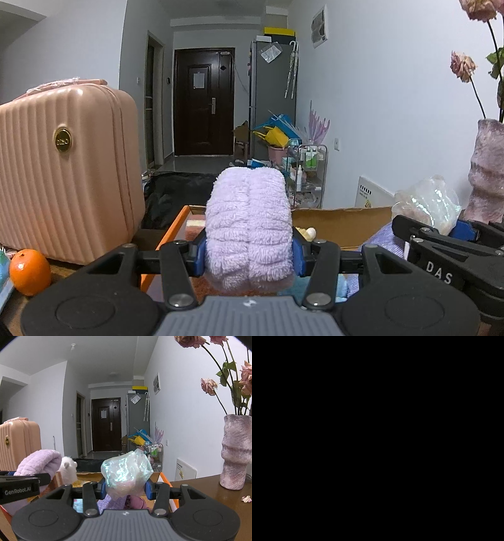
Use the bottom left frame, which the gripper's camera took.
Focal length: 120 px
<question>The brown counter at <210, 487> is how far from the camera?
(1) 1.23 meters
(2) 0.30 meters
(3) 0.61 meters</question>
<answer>(2)</answer>
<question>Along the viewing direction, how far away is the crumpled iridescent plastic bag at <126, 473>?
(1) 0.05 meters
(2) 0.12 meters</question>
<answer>(2)</answer>
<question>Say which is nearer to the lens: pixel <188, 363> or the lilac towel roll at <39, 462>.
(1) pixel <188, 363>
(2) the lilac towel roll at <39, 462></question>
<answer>(2)</answer>
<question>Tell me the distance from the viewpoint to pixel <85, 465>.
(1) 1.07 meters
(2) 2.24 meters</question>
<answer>(1)</answer>
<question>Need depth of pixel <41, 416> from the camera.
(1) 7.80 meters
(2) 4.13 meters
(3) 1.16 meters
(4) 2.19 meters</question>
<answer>(4)</answer>
